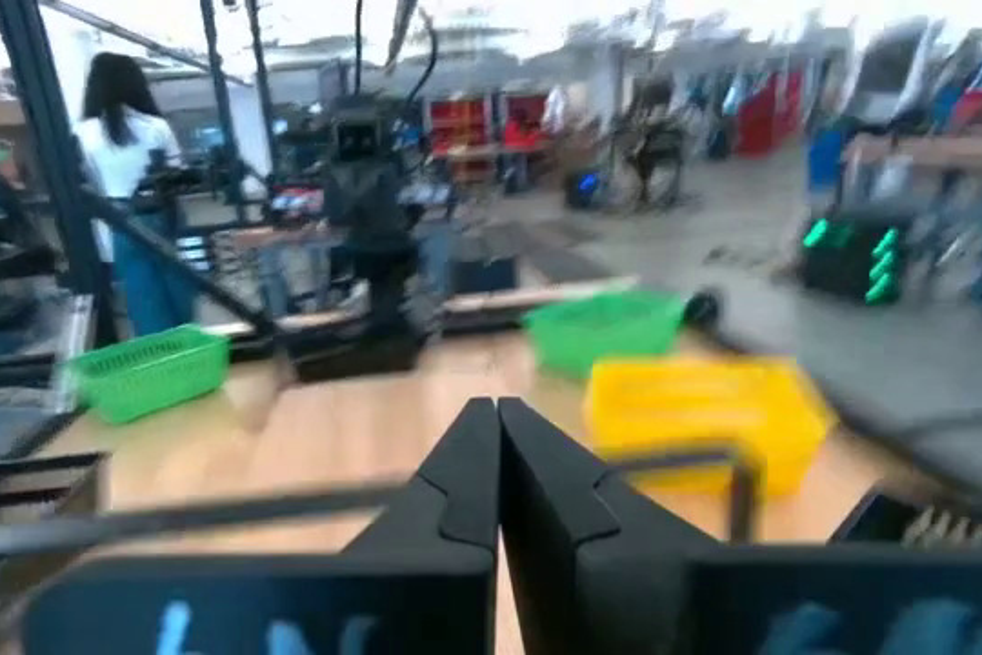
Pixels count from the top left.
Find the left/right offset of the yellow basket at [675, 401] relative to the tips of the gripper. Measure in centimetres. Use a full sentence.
Laterally, the yellow basket at [675, 401] lies away from the gripper tips by 18.1 cm to the right.
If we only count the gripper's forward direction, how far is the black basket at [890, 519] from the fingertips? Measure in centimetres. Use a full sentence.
Moving straight along its axis, the tool tip reaches the level of the black basket at [890, 519] after 15.9 cm.
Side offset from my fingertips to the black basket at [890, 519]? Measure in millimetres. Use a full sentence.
Centering the tool tip on the black basket at [890, 519] calls for a sideways translation of 228 mm to the right.
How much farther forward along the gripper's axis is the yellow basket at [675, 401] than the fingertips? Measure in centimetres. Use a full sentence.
Looking down the gripper's axis, the fingertips are behind the yellow basket at [675, 401] by 34.3 cm.
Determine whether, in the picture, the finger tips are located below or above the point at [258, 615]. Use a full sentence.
In the picture, the finger tips are above the point at [258, 615].
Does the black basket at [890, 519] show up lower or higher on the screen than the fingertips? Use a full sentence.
The black basket at [890, 519] is lower in the shot.
